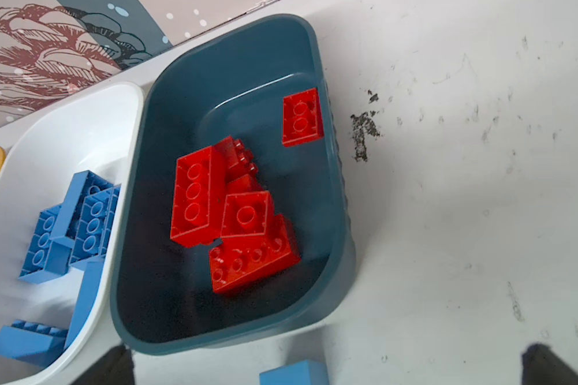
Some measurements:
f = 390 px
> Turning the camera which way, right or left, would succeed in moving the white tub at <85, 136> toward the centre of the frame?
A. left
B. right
A
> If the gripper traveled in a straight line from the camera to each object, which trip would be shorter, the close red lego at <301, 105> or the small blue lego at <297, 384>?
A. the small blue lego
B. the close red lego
A
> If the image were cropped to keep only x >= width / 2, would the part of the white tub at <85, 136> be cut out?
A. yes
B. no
A
